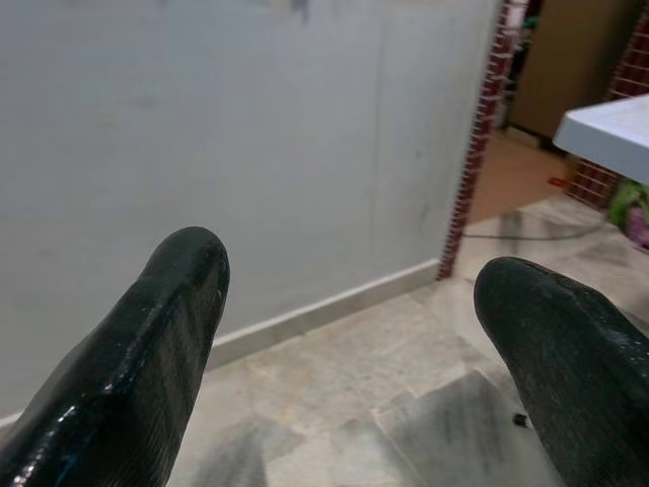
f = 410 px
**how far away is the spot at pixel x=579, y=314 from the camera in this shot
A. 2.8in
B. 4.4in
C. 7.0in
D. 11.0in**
A. 2.8in

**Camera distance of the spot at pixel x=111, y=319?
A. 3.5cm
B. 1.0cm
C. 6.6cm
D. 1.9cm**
C. 6.6cm

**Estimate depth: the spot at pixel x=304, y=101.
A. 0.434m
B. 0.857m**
B. 0.857m

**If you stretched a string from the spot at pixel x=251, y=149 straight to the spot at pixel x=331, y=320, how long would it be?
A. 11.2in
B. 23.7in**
B. 23.7in

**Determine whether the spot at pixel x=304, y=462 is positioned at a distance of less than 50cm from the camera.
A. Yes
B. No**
B. No

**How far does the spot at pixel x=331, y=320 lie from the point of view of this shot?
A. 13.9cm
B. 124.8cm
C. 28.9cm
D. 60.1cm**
B. 124.8cm

